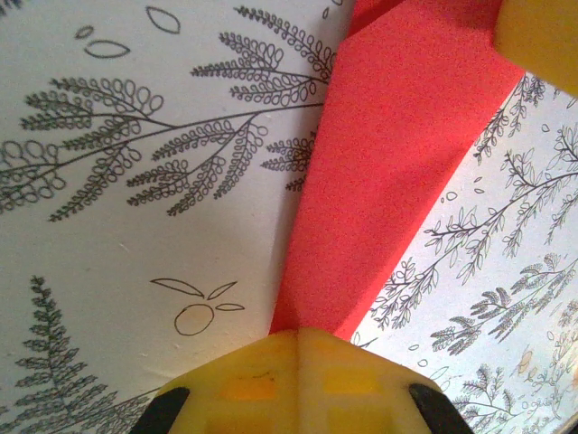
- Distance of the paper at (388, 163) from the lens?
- About 8.8cm from the camera.
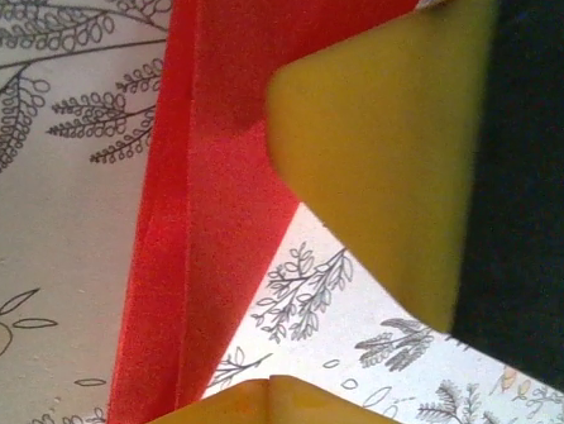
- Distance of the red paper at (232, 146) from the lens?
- About 9.2cm from the camera.
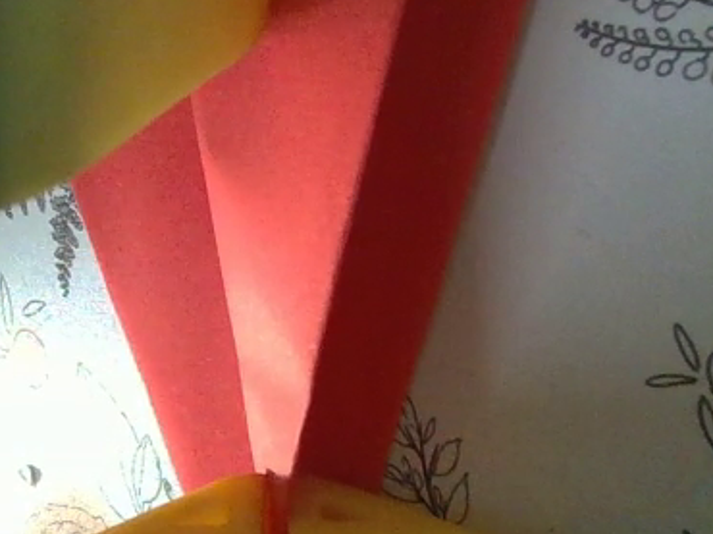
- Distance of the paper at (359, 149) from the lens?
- About 7.7cm from the camera.
